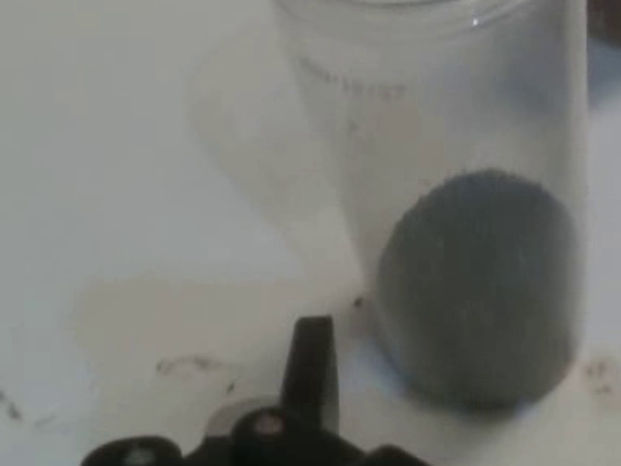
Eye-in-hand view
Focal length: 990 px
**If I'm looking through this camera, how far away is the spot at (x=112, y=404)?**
12.7 inches

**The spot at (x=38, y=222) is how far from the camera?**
14.6 inches

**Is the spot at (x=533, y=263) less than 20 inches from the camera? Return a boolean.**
true

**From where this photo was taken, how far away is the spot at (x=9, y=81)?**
16.4 inches

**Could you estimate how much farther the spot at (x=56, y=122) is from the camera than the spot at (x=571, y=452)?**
4.5 inches

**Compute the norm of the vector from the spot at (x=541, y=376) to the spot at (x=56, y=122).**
8.6 inches

